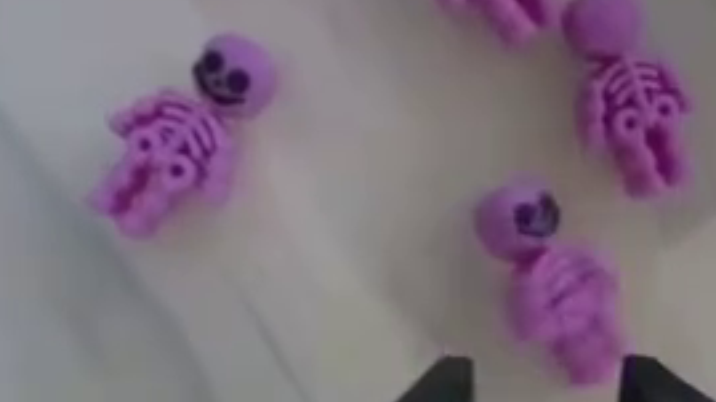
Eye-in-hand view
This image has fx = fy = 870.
The estimated depth of point 549,57 from the camera is 0.143m.
The camera sees point 158,256 at a depth of 0.146m.
From where the picture was taken, point 320,198 is about 0.146m away.
The estimated depth of point 102,336 from the camera is 0.146m.
Seen from the camera, point 121,288 lies at a depth of 0.146m.
From the viewpoint of this photo, point 105,350 is 0.146m away.
